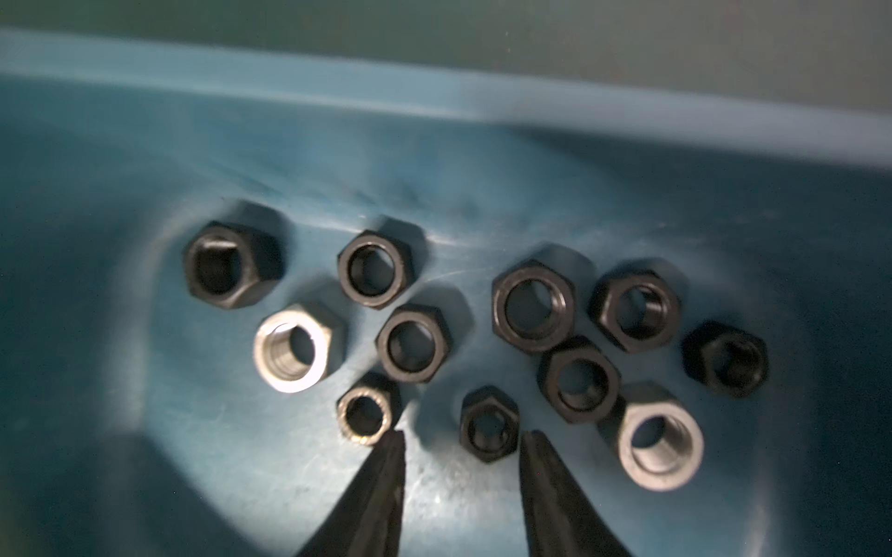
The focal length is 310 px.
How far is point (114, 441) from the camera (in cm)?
10.8
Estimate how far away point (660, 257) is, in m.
0.094
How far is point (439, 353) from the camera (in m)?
0.090
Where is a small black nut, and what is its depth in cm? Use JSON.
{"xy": [370, 242], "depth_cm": 8.9}
